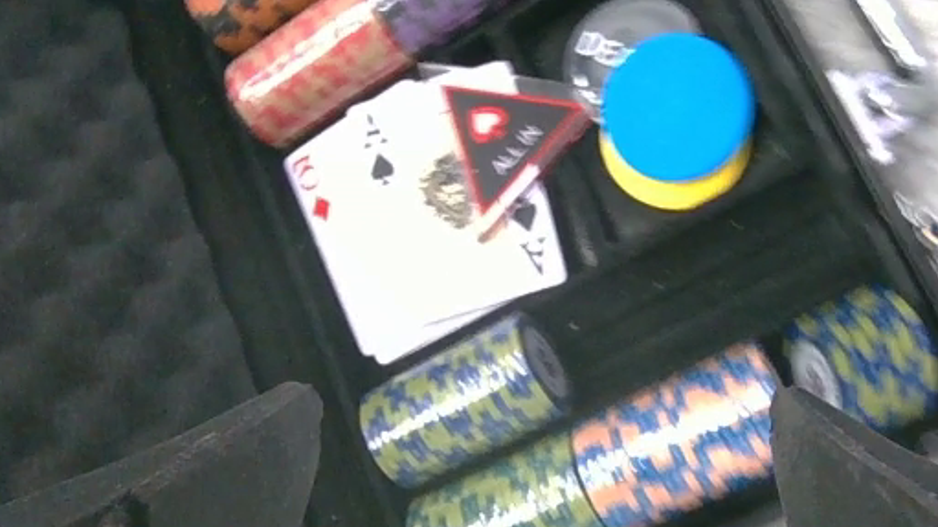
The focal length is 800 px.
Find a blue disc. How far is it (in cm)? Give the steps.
Pixel: (678, 116)
Edges: (625, 161), (732, 55)
Size in pixels = sqrt((732 - 625)^2 + (161 - 55)^2) = 151 px
Real size: about 5.0 cm
Distance from the camera = focal length * real size / size in pixels = 800 * 5.0 / 151 = 26.5 cm
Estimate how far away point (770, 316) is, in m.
0.269
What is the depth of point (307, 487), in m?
0.145
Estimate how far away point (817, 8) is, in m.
0.281
